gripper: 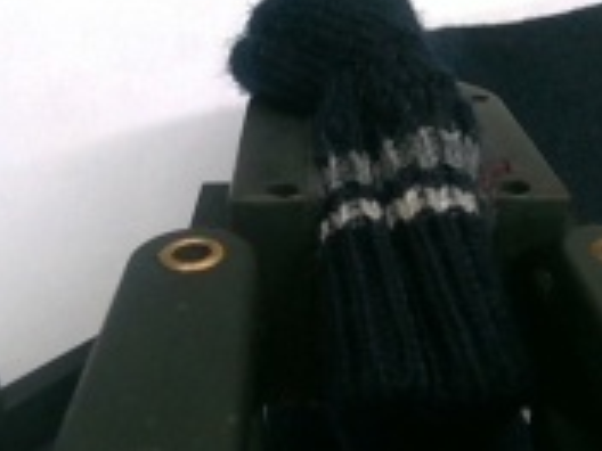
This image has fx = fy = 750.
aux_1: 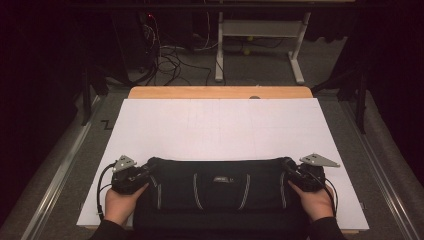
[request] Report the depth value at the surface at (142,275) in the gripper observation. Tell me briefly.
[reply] Approximately 3.0 inches.
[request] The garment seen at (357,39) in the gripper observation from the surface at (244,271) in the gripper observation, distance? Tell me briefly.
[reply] approx 1.8 inches
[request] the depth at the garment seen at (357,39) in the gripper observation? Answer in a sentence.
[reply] Its depth is about 4.2 inches.
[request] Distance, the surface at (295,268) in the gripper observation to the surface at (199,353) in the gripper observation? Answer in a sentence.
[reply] I get 1.0 inches.
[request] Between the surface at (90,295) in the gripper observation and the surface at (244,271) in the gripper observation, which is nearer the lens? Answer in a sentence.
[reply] The surface at (244,271) in the gripper observation is closest.
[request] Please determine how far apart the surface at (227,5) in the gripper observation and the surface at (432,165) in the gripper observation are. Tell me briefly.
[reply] Straight line: 3.7 inches.
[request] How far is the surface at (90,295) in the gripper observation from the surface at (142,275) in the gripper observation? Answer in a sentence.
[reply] I get 2.1 inches.
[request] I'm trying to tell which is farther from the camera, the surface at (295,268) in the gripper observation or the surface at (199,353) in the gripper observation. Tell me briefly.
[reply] The surface at (295,268) in the gripper observation, I'd say.
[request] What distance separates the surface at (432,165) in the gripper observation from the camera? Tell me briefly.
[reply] Around 3.6 inches.
